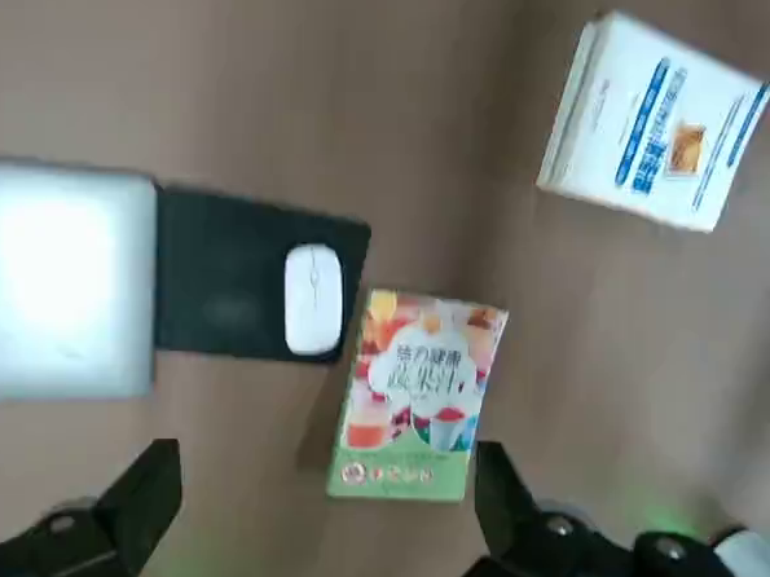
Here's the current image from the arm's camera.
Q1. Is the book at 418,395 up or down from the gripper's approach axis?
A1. down

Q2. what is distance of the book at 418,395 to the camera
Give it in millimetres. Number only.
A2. 574

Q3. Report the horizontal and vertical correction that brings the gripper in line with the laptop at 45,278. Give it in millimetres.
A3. left 262 / up 22

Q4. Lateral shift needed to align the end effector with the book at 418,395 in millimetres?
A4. right 70

